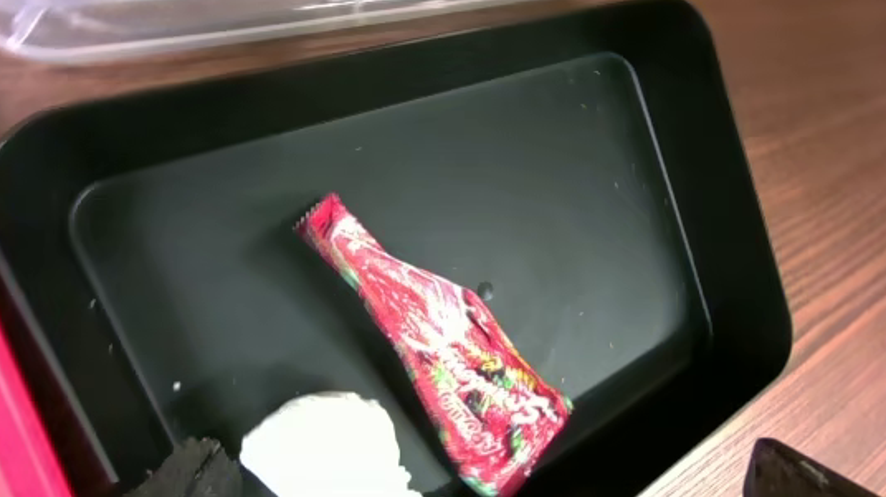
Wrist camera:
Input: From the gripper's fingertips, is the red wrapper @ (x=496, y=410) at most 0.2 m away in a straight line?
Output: Yes
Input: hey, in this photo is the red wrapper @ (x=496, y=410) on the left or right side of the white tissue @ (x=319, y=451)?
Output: Right
